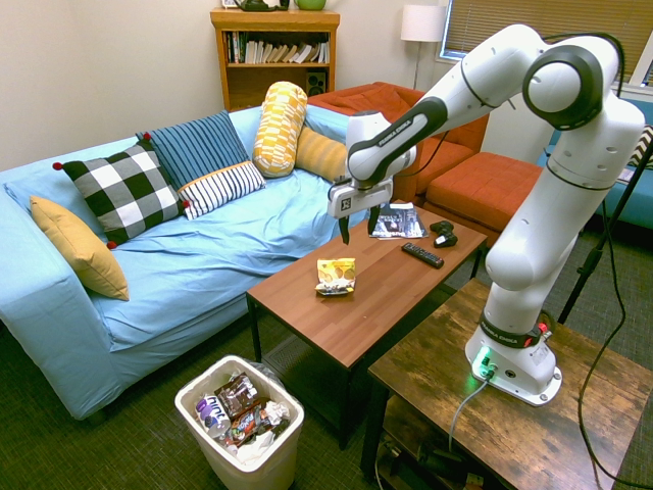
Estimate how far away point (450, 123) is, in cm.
75.4
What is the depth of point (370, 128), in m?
0.937
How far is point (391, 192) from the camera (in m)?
1.115
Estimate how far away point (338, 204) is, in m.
1.014
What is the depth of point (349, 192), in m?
1.019
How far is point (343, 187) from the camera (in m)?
1.015
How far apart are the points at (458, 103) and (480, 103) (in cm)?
3.7
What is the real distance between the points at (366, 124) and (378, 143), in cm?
12.8
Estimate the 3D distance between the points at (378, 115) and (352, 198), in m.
0.214
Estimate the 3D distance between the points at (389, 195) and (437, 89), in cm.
40.0
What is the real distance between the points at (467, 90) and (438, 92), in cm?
5.3
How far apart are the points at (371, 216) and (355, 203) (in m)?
0.106
